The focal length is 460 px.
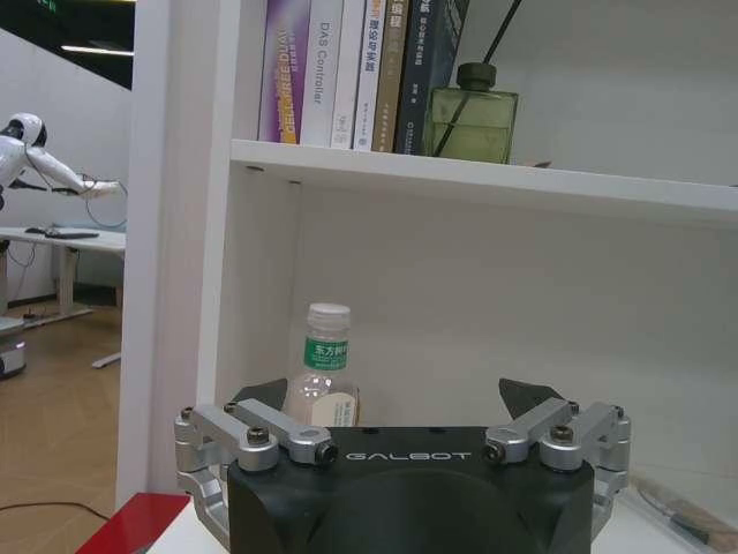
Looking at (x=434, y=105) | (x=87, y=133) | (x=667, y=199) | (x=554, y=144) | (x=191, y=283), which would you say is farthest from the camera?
(x=87, y=133)

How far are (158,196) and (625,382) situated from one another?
70.0 centimetres

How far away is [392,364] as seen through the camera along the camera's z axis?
0.640 metres

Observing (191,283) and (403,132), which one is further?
(191,283)

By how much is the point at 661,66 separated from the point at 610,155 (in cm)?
11.9

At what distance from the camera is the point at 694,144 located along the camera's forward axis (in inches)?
22.20

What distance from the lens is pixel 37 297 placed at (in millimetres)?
3684

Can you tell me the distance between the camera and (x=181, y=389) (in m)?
0.694

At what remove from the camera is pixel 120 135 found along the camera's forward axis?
174.91 inches

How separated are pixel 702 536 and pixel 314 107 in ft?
1.883

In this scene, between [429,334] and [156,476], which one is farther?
[156,476]

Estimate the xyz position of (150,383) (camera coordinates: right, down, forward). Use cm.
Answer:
(-33.2, 15.3, 68.6)

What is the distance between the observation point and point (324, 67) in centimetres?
42.7

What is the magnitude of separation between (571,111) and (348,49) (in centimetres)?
31.8

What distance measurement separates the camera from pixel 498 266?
1.993ft

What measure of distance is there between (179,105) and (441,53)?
0.388 metres

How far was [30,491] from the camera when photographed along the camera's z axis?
5.071 ft

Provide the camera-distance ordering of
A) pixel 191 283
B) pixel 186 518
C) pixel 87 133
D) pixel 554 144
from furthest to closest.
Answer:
pixel 87 133
pixel 191 283
pixel 554 144
pixel 186 518

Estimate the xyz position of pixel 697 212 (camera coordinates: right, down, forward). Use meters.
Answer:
(0.286, -0.061, 0.391)

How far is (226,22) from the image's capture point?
0.376 meters

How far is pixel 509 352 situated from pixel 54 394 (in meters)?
2.450

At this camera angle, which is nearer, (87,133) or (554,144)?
(554,144)

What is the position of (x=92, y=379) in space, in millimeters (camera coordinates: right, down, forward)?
(-1523, 531, 2486)
